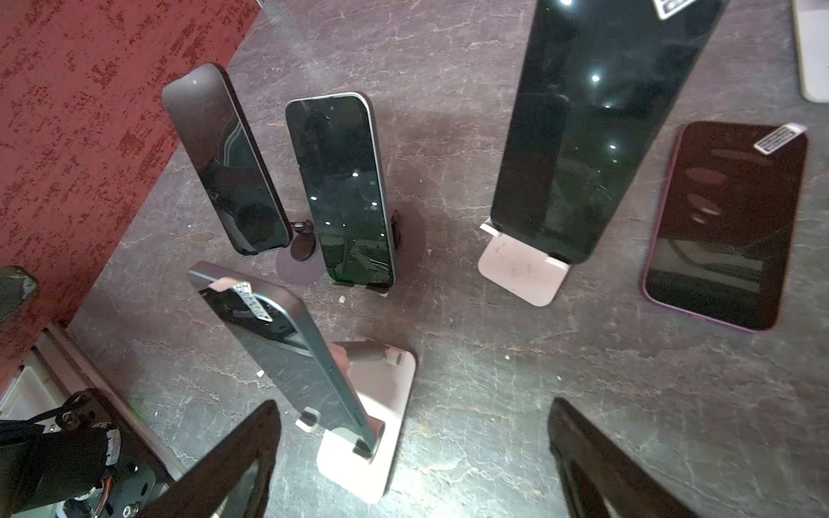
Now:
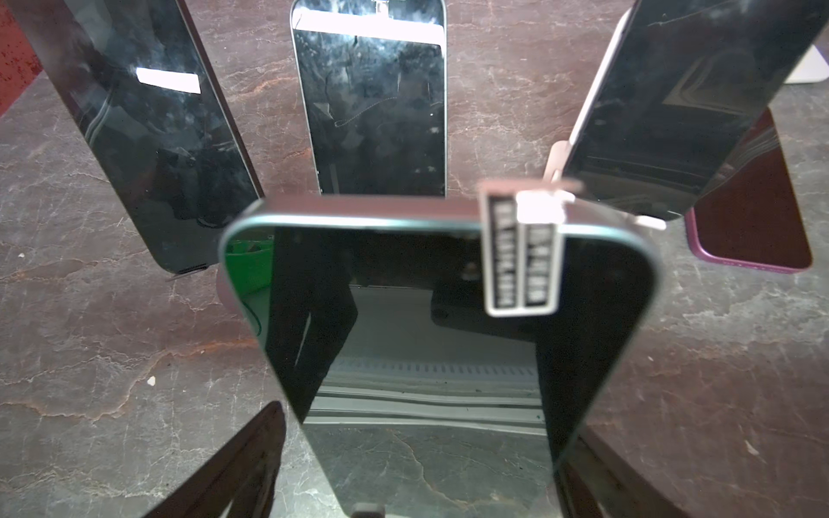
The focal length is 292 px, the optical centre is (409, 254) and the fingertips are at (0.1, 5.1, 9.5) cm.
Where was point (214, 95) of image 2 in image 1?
[254, 154]
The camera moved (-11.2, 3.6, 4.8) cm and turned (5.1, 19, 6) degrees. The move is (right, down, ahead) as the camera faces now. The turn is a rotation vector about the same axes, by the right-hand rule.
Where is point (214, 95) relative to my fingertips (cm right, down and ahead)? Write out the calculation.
Same point in image 1: (254, 154)
Lens distortion: small
Without the rotation = (254, 154) rotated by (-5.1, -19, -6) degrees = (92, 184)
Parallax in x = 92 − 214 = -122 px
Pixels from centre = 92 − 409 = -317 px
Depth = (focal length × move right − pixels from centre × move ahead) ÷ parallax = (292 × (-11.2) − (-317) × 4.8) ÷ (-122) = (-3270.4 − (-1521.6)) ÷ (-122) = -1748.8 ÷ (-122) = 14.3 cm
Right of the camera ≈ -9.6 cm
Down from the camera ≈ -7.3 cm
From the fingertips = (right, down, depth) − fingertips = (-9.6, -7.3, 14.3) − (0.1, 5.1, 9.5) = (-9.7, -12.4, 4.8) cm
Between the fingers? no
